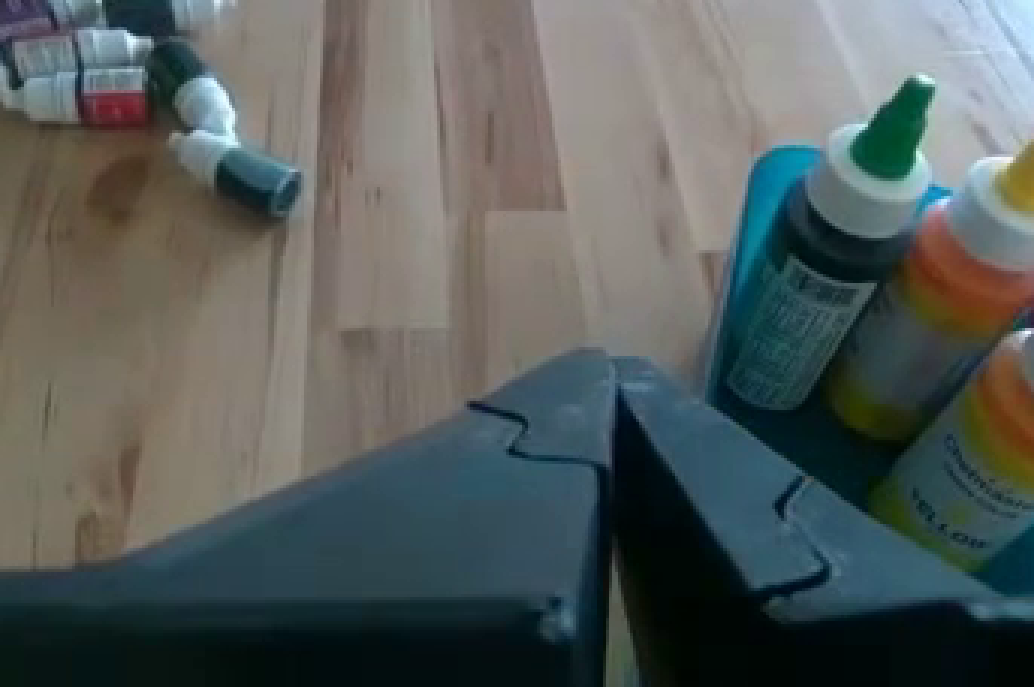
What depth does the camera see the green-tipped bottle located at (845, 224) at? 24.4 cm.
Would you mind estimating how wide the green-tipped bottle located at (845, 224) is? 3.2 cm.
